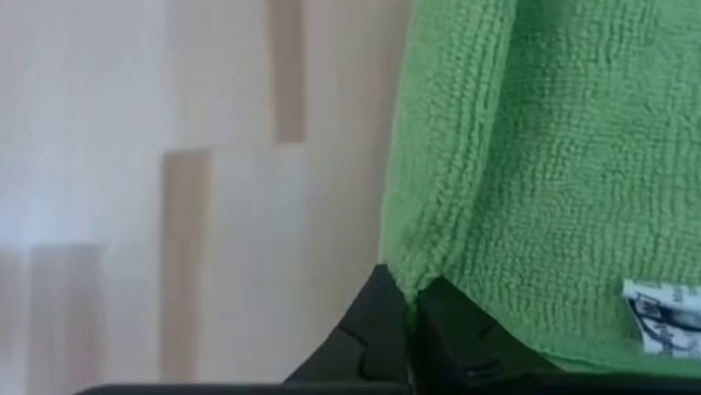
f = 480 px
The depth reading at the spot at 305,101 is 144 mm.
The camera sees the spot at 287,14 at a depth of 148 mm.
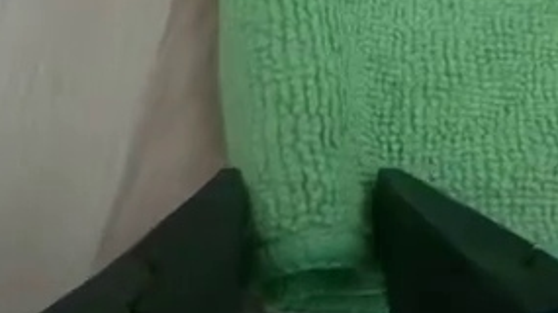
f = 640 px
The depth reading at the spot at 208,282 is 68 mm.
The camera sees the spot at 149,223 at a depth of 116 mm.
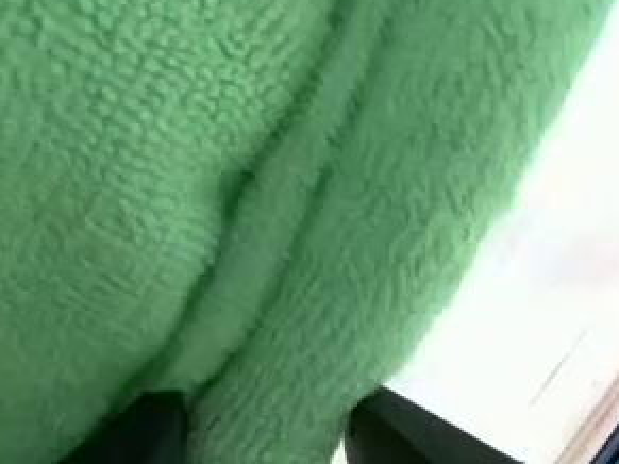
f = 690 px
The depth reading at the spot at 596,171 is 152 mm.
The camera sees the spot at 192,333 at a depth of 101 mm.
